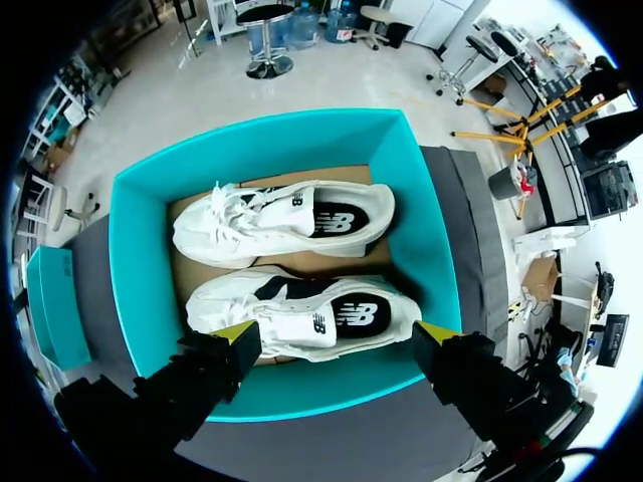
Operator: What's the as-the-crow-flies distance from point (438, 124) to point (174, 155) in cm? No need to be exact.
Robot: 177
Operator: What's the as-the-crow-flies distance from point (196, 98) to point (343, 90) in cm? No need to be exact.
Robot: 115
Operator: What's the as-the-crow-flies distance from point (450, 280) to point (278, 270) in cm? No need to be exact.
Robot: 21
Operator: Is point (174, 155) farther from the camera than point (343, 90), or is it the other way around?
Robot: point (343, 90)
